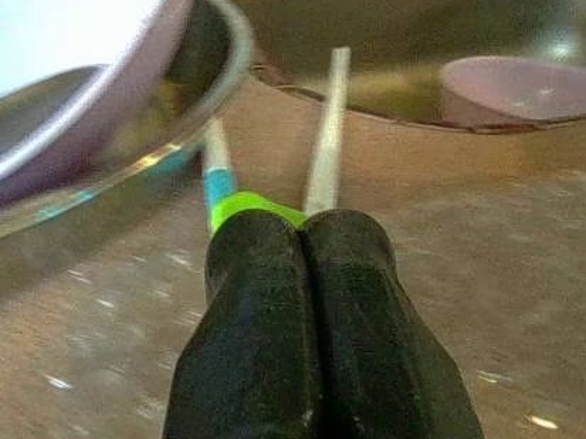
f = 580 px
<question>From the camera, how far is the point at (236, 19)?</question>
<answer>160 mm</answer>
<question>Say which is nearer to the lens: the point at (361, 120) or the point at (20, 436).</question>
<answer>the point at (20, 436)</answer>
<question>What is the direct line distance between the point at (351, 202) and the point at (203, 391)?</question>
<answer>95 mm</answer>
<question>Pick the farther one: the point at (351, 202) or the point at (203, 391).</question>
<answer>the point at (351, 202)</answer>
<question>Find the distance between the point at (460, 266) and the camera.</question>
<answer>132 mm</answer>
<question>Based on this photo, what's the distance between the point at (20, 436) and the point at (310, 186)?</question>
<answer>89 mm</answer>
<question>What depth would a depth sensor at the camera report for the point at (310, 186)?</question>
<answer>152 mm</answer>
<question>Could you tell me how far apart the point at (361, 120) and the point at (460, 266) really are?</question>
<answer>68 mm</answer>
